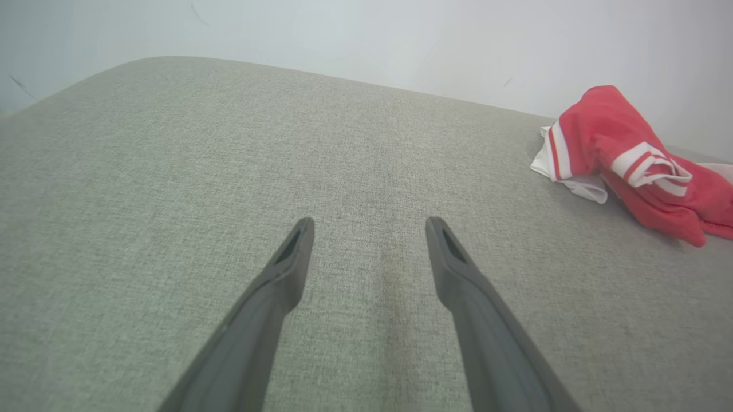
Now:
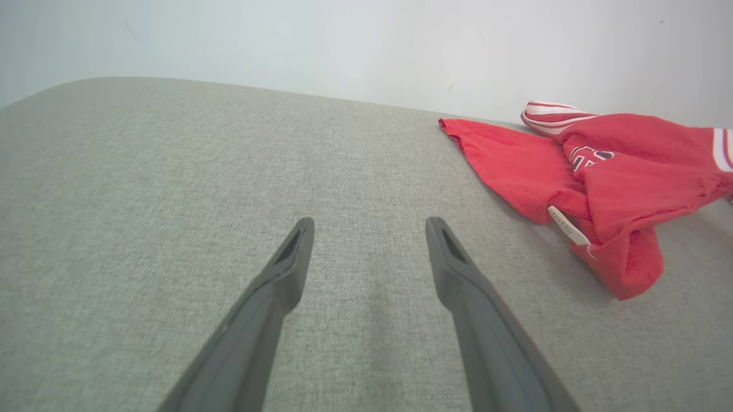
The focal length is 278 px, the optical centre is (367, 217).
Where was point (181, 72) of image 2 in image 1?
[239, 55]
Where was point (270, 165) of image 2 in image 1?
[339, 150]
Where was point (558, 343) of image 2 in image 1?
[644, 360]
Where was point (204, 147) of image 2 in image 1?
[275, 128]
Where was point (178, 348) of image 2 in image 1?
hidden
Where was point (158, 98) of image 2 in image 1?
[225, 78]
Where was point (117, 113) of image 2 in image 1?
[189, 90]
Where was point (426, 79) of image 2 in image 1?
[483, 72]
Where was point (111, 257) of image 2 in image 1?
[194, 230]
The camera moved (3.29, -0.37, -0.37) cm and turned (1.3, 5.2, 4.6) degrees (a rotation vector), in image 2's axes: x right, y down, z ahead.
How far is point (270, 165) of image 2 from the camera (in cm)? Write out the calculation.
In image 1: (339, 150)
Lens distortion: small
Without the rotation = (339, 150) rotated by (-1.3, -5.2, -4.6) degrees = (308, 159)
Disparity in x = 308 − 270 = 38 px
Pixels from centre = 308 − 367 = -59 px
Depth = (focal length × move right − pixels from centre × move ahead) / disparity = (278 × 3.29 − (-59) × (-0.37)) / 38 = (914.62 − 21.83) / 38 = 892.79 / 38 = 23.5 cm
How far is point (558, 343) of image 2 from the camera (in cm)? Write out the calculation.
In image 1: (644, 360)
Lens distortion: too large to triangulate
Depth ≈ 16.0 cm
